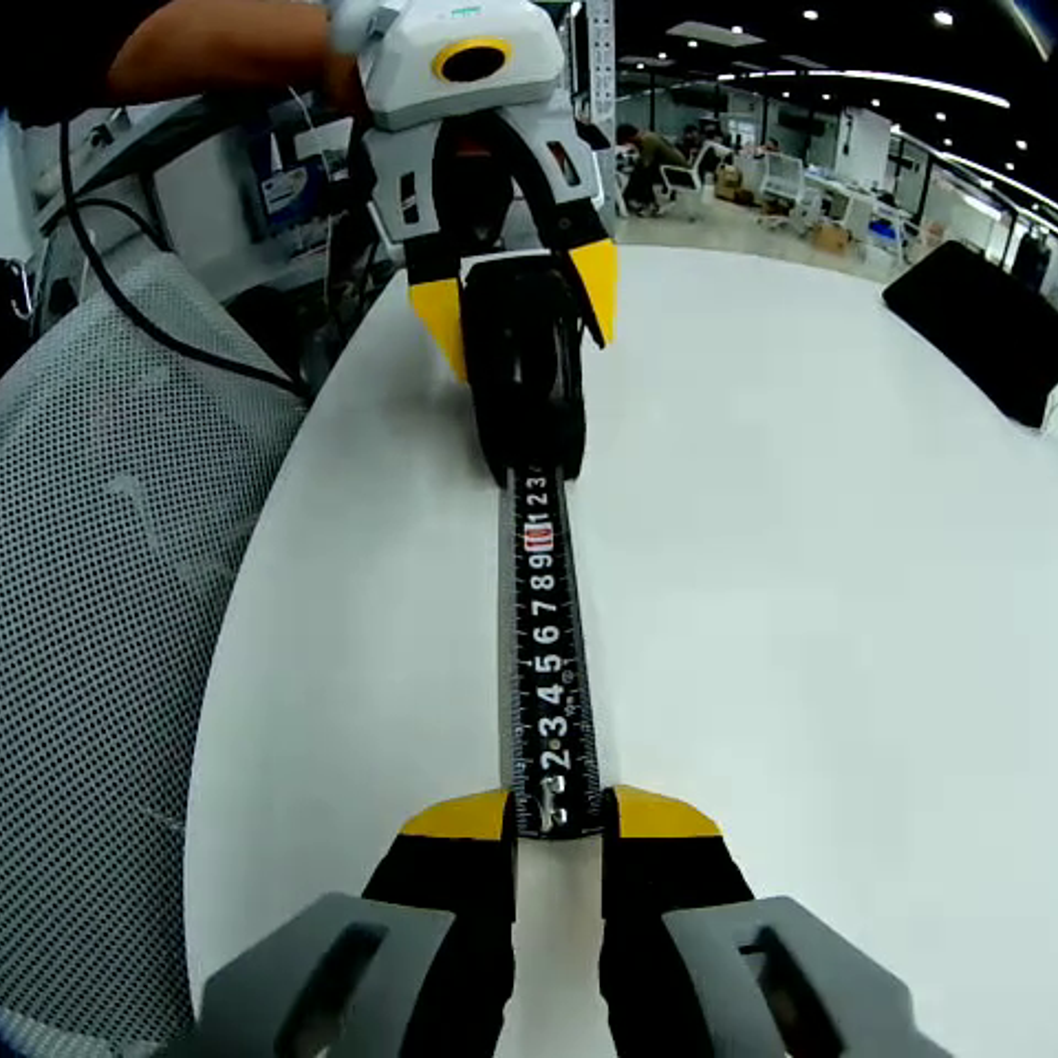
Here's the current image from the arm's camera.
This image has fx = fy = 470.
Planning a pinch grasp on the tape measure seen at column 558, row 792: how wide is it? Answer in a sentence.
Edge to edge, the tape measure seen at column 558, row 792 spans 22mm.
